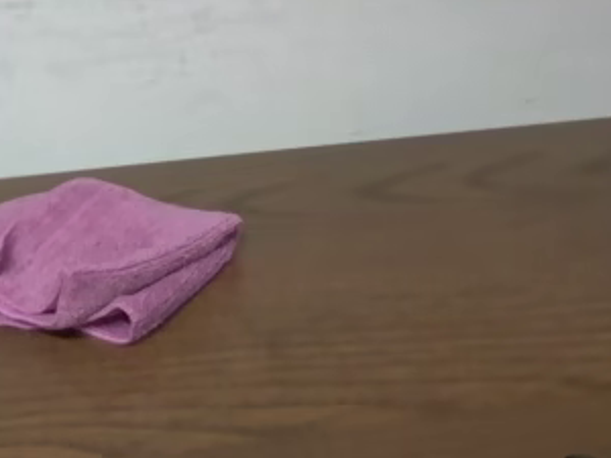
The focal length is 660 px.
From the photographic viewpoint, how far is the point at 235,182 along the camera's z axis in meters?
0.580

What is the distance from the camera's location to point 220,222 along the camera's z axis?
18.09 inches

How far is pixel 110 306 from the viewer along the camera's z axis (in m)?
0.373

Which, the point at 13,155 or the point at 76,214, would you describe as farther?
the point at 13,155

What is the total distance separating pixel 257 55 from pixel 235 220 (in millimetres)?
222

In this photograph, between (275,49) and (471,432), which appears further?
(275,49)

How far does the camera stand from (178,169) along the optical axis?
1.983 feet

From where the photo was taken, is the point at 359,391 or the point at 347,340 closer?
the point at 359,391

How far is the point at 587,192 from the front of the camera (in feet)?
1.819

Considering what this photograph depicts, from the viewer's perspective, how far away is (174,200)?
55.0 cm

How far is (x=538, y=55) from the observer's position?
67.8cm

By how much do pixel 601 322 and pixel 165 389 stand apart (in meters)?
0.257

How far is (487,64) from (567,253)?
26.5 cm

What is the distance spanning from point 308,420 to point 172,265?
13.8 cm

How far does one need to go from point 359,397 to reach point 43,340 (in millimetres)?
193

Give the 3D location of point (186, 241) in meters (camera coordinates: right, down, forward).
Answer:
(-0.079, 0.008, 0.431)

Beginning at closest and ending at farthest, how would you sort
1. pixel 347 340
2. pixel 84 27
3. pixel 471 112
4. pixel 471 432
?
pixel 471 432 → pixel 347 340 → pixel 84 27 → pixel 471 112

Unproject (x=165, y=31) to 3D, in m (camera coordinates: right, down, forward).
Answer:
(-0.128, -0.180, 0.598)

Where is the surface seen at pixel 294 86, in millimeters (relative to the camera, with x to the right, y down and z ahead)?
(-13, -136, 640)

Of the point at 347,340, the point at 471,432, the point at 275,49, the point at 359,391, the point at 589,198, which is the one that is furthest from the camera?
the point at 275,49

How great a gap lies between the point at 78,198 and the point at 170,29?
0.680ft

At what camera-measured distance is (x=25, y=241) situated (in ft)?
1.416

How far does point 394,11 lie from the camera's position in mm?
633
